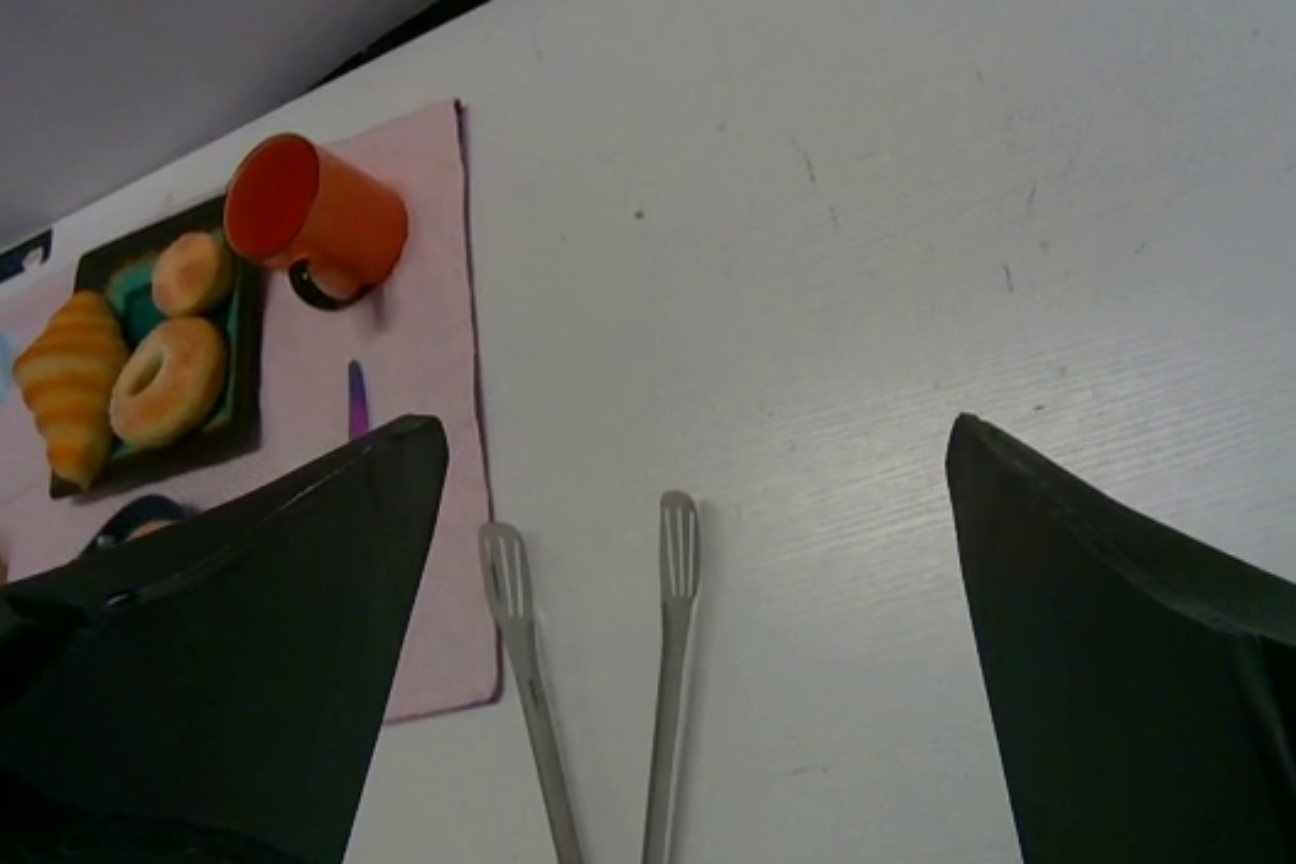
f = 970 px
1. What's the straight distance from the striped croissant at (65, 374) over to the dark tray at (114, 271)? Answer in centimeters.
10.8 cm.
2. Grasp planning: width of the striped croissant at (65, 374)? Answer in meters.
0.070 m.
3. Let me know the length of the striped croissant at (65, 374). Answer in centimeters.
14.1 cm.
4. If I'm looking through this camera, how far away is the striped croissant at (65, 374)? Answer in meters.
0.704 m.
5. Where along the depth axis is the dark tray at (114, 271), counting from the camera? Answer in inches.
30.5 in.
